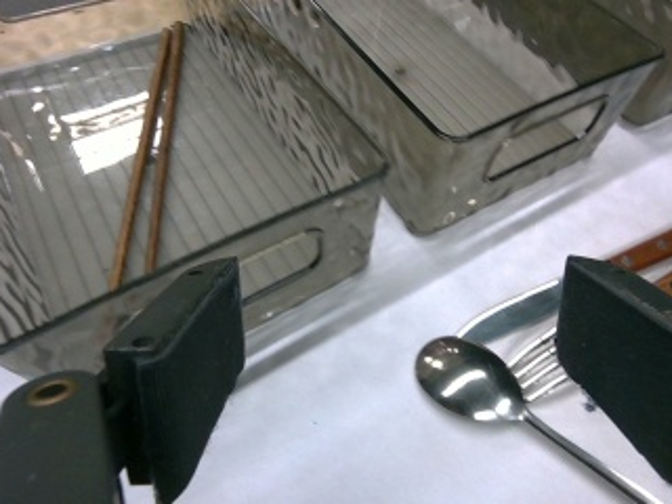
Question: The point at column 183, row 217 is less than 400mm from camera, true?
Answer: Yes

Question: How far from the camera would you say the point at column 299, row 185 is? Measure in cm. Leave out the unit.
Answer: 27.3

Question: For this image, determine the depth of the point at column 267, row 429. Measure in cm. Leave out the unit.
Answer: 20.1

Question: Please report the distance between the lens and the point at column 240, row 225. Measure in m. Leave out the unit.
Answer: 0.256

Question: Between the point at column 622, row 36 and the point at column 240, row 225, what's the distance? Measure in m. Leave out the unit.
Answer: 0.241

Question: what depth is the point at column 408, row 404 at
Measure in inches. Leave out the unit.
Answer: 8.2

